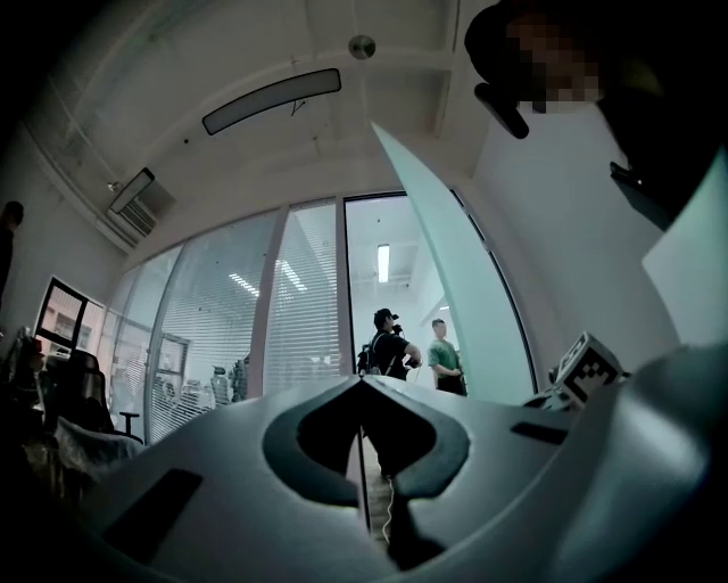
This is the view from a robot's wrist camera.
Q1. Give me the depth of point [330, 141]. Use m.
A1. Approx. 1.799 meters.

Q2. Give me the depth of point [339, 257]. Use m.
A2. Approx. 0.974 meters.

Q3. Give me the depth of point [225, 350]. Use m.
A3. Approx. 0.787 meters.

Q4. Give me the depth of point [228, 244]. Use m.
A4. Approx. 1.134 meters.

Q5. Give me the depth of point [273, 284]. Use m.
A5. Approx. 0.931 meters.

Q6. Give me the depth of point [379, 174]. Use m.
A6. Approx. 1.313 meters.

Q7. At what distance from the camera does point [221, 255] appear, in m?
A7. Approx. 1.091 meters.

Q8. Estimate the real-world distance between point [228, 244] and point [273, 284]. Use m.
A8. Approx. 0.680 meters.

